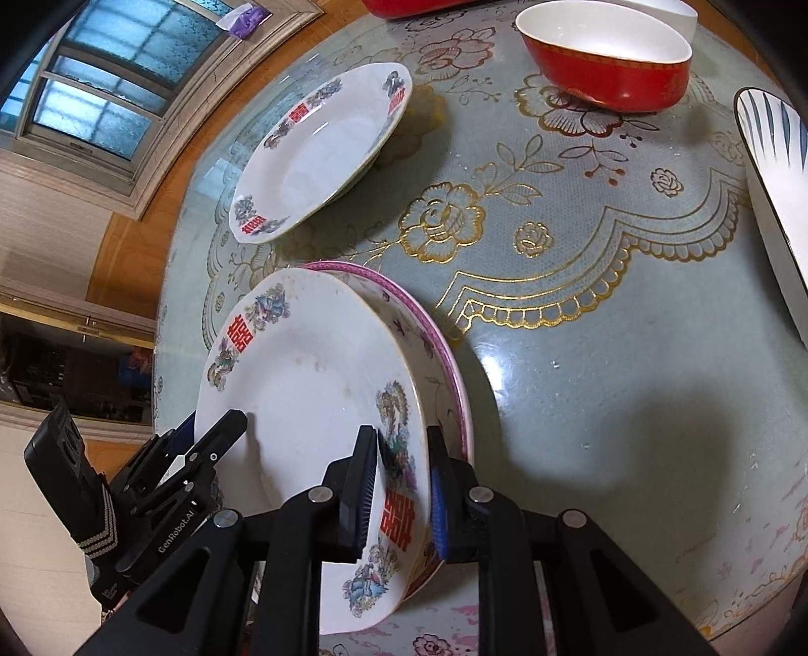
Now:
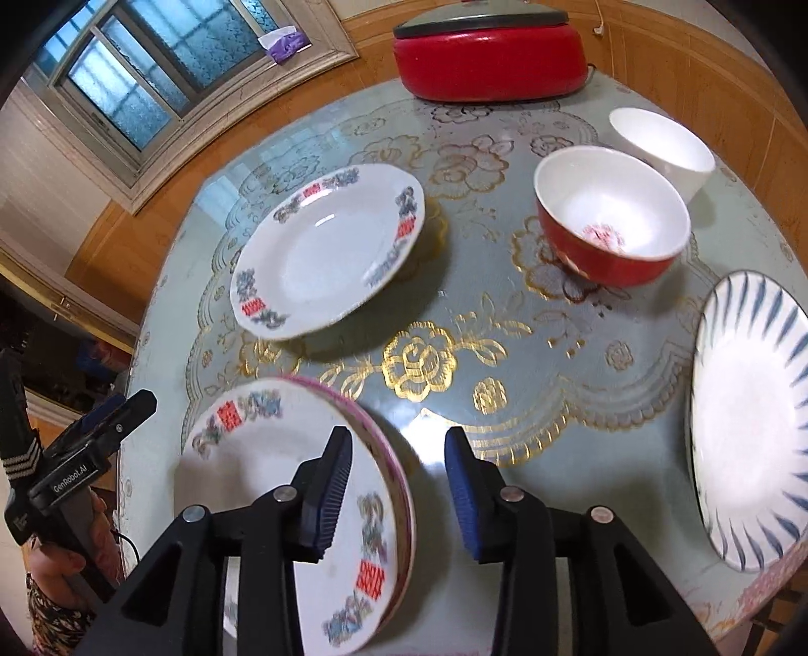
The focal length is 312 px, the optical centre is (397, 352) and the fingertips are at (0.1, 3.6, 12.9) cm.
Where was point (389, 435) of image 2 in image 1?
[420, 301]
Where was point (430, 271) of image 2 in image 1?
[434, 140]
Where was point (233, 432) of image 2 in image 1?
[245, 350]
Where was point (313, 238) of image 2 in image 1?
[306, 150]
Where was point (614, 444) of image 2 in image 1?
[693, 277]
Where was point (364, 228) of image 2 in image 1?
[358, 125]
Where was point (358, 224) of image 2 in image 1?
[351, 124]
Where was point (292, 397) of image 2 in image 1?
[296, 287]
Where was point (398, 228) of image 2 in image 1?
[389, 105]
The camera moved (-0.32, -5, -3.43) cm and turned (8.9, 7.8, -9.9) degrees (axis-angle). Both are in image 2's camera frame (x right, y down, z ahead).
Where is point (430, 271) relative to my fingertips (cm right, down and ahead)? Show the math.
In image 1: (434, 140)
Lens distortion: too large to triangulate
Depth by eye ≈ 23.6 cm
Right of the camera ≈ 2.5 cm
Down from the camera ≈ -6.3 cm
From the fingertips = (right, down, depth) - fingertips = (2.5, -6.3, 23.6) - (0.1, 3.6, 12.9) = (2.4, -9.9, 10.7) cm
Between the fingers? no
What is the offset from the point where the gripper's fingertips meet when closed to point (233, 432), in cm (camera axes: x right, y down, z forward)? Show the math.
In image 1: (245, 350)
Lens distortion: too large to triangulate
Depth by eye ≈ 20.3 cm
Right of the camera ≈ -12.2 cm
Down from the camera ≈ 5.9 cm
From the fingertips = (right, down, depth) - fingertips = (-12.2, 5.9, 20.3) - (0.1, 3.6, 12.9) = (-12.3, 2.3, 7.4) cm
Between the fingers? no
